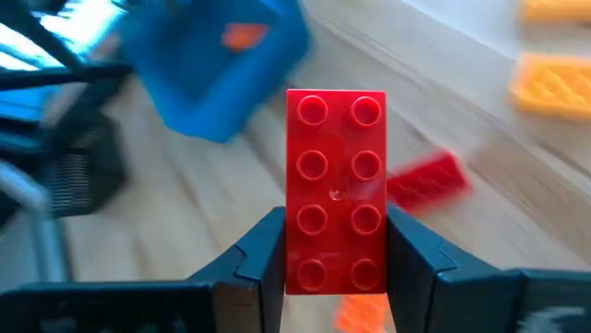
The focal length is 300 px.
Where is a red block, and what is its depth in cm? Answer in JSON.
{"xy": [335, 185], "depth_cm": 9.2}
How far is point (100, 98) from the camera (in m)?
0.504
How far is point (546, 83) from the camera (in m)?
0.208
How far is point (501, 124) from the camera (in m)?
0.234
